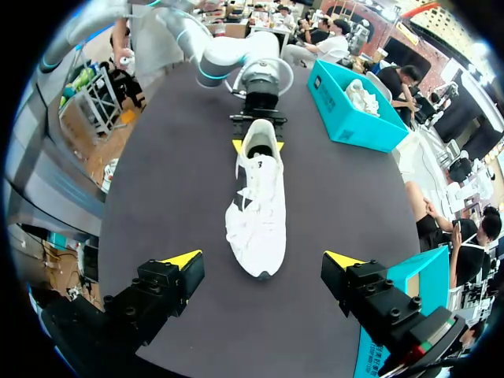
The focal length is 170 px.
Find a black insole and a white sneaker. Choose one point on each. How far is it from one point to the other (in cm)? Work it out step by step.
Black insole: at (263, 150), depth ≈ 35.9 cm
White sneaker: at (256, 212), depth ≈ 27.2 cm
Offset across the image ≈ 12.8 cm
Depth offset = 35.9 - 27.2 = 8.7 cm
Straight-line distance = √(offset across the image² + depth offset²) = √(12.8² + 8.7²) = 15.5 cm
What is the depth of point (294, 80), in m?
0.615
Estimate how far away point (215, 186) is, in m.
0.355
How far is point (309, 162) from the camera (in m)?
0.421
